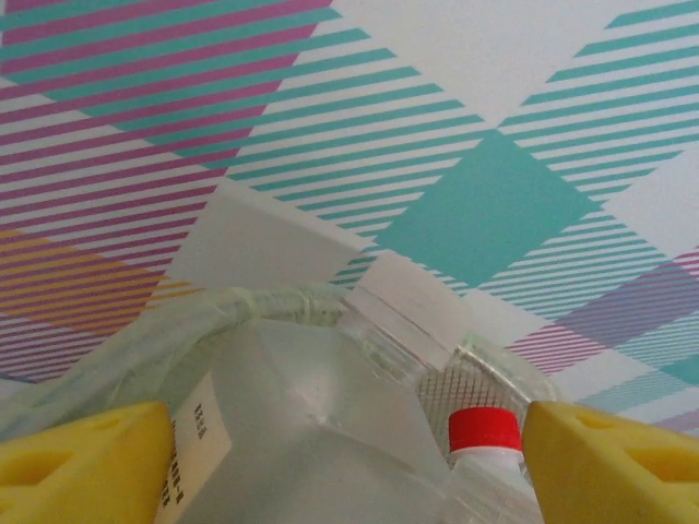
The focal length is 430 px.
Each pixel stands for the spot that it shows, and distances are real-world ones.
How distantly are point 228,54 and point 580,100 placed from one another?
0.468 ft

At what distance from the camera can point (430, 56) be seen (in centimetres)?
15.9

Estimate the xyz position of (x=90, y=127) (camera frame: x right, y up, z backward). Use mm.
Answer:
(-103, 55, -173)

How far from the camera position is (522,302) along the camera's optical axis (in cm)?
29.7

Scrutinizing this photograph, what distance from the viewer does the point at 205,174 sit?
0.641 feet

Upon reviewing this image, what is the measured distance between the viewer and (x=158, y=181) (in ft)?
0.644

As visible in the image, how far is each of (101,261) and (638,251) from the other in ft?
1.039

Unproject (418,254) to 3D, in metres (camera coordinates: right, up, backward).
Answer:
(0.044, 0.005, -0.250)

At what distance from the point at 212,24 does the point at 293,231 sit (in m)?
0.107

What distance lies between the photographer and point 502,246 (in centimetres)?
24.8

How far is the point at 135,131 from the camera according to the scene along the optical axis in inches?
6.92

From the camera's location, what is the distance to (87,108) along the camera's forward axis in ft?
0.546

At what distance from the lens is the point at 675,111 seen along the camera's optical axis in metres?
0.184

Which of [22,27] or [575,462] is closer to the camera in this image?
[575,462]

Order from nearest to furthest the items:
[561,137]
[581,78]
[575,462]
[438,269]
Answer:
[575,462] → [581,78] → [561,137] → [438,269]

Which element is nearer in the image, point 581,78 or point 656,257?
point 581,78

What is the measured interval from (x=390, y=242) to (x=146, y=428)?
6.88 inches
